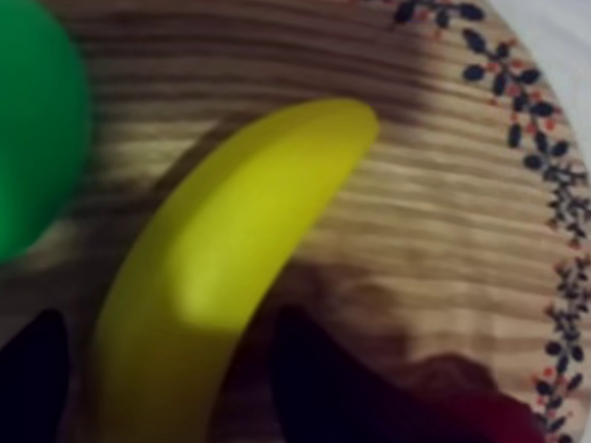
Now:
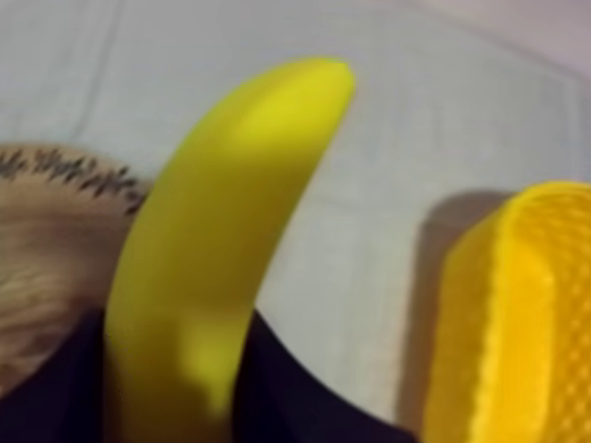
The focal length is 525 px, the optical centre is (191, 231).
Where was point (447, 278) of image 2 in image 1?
out of view
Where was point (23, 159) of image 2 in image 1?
out of view
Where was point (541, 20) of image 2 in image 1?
out of view
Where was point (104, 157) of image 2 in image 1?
out of view
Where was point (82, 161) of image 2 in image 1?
out of view
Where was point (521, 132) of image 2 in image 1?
out of view
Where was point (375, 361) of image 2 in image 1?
out of view
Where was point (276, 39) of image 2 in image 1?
out of view
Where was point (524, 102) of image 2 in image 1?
out of view
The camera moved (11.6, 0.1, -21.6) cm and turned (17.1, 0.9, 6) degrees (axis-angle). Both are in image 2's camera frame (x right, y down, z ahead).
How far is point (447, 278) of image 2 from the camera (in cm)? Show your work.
Match in image 1: out of view, so can't triangulate
Depth ≈ 34.0 cm
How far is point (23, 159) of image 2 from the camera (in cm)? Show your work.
Match in image 1: out of view, so can't triangulate
Depth ≈ 35.7 cm
